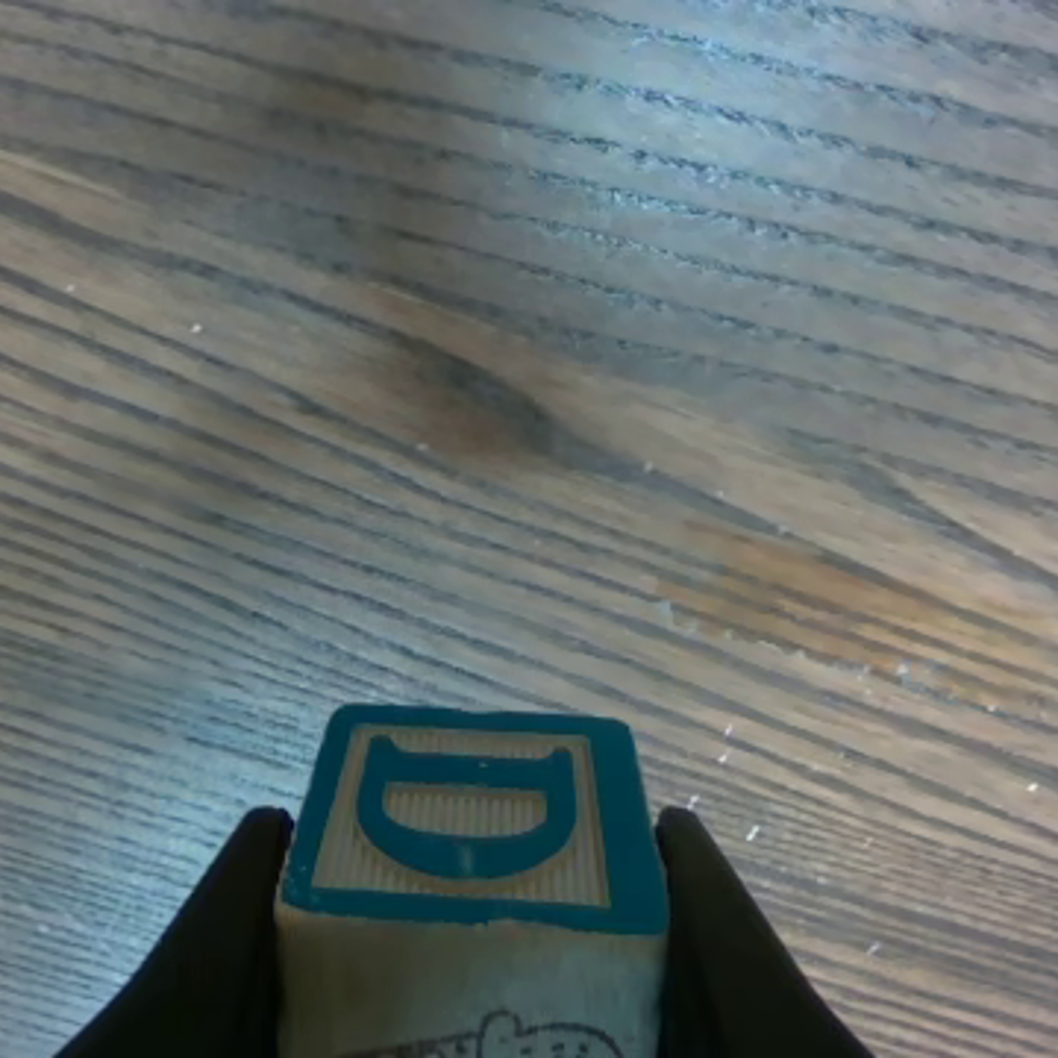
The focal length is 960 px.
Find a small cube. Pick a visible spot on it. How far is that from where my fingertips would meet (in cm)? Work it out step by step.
Where the fingertips would meet: at (435, 868), depth ~ 9.5 cm
Small cube: at (471, 891), depth ~ 7.5 cm
Ahead = object depth - fingertip depth = 7.5 - 9.5 = -2.0 cm
Right of the fingertips ~ 0.3 cm
Down from the fingertips ~ -0.5 cm
Distance = sqrt(ahead**2 + right**2 + down**2) = sqrt((-2.0)**2 + 0.3**2 + (-0.5)**2) = 2.1 cm
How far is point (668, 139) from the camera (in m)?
0.13
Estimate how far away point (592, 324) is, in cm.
14.1
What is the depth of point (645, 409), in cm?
14.5
